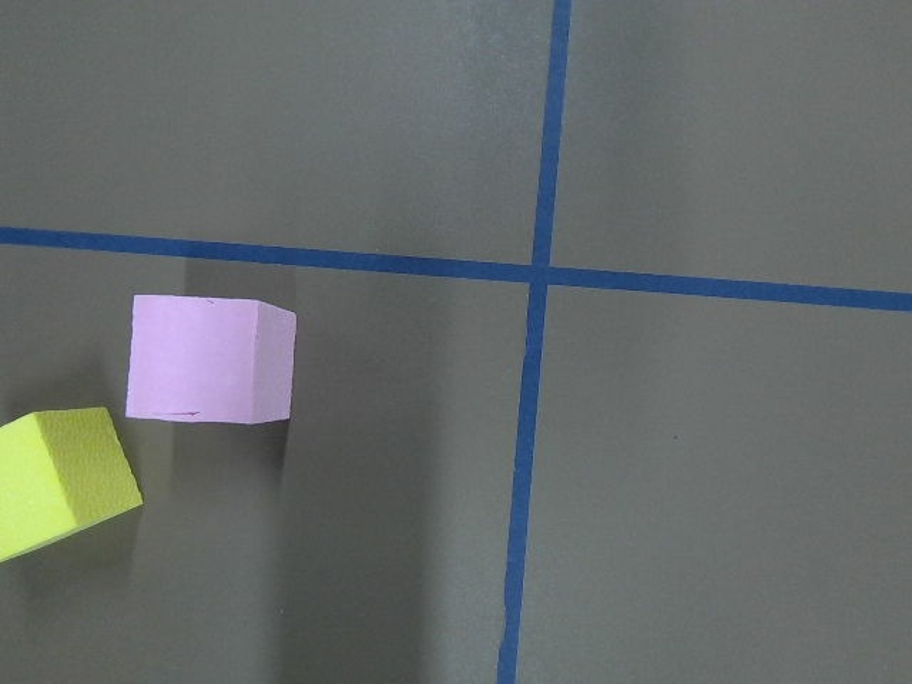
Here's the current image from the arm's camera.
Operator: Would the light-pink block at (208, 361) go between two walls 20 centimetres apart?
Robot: yes
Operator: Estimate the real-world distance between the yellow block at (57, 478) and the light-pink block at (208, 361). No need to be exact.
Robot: approximately 9 centimetres
